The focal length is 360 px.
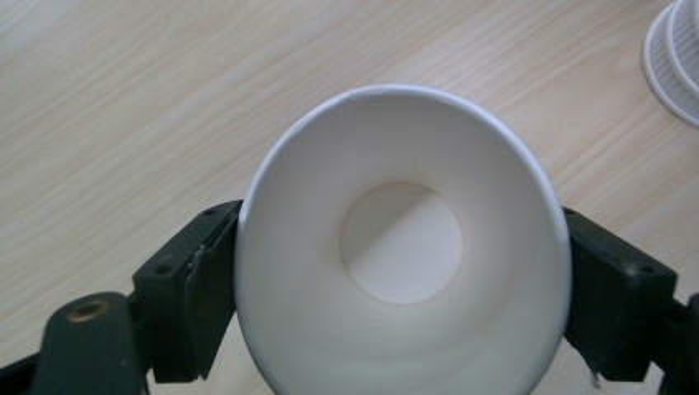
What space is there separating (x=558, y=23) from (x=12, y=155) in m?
0.313

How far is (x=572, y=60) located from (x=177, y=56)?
216mm

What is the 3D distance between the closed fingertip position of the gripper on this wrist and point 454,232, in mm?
35

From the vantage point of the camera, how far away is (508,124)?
7.02 inches

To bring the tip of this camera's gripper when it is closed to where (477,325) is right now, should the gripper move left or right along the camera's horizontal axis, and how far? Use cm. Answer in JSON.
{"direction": "right", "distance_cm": 2.2}

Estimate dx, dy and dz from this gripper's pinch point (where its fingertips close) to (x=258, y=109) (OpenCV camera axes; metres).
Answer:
(-0.060, -0.056, 0.082)

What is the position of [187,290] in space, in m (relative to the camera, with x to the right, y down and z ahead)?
(-0.029, 0.017, 0.064)

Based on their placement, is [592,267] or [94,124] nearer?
[592,267]

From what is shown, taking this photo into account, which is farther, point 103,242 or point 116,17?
point 116,17

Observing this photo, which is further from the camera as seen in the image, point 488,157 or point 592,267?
point 488,157

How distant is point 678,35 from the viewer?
0.511ft

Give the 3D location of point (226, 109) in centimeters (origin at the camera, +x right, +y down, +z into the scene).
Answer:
(-6.8, -4.9, 19.7)

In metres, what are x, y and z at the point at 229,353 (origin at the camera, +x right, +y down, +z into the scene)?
(-0.058, 0.076, 0.173)

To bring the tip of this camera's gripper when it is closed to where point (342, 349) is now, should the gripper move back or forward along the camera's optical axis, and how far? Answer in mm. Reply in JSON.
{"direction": "back", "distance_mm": 19}

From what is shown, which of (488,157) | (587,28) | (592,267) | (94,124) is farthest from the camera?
(94,124)

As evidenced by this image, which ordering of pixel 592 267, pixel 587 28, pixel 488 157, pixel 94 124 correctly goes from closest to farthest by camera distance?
pixel 592 267 < pixel 488 157 < pixel 587 28 < pixel 94 124

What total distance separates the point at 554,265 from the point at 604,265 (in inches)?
0.41

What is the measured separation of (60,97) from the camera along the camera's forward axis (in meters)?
0.210

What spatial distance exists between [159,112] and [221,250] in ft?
0.523

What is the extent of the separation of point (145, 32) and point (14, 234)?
0.137 metres

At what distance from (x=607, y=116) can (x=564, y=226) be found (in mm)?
138

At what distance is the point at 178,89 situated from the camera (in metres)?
0.203

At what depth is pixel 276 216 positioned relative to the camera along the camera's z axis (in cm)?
9.2

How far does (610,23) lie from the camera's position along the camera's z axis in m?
0.182

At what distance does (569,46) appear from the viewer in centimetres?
18.2

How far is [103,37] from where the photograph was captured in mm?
215

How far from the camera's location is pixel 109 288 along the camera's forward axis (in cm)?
18.5
